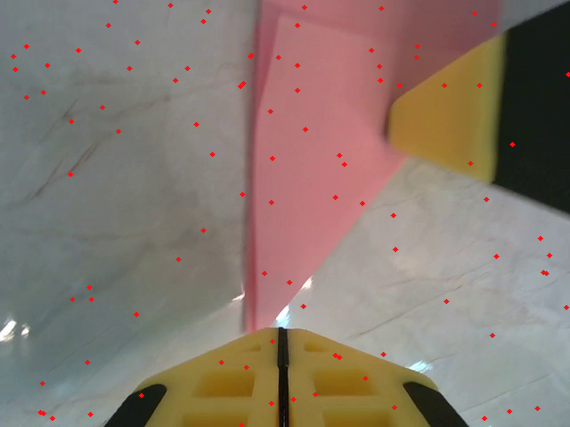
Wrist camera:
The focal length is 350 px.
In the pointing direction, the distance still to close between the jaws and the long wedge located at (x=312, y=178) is 4cm.
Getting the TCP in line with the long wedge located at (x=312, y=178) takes 1cm to the right and 3cm up.
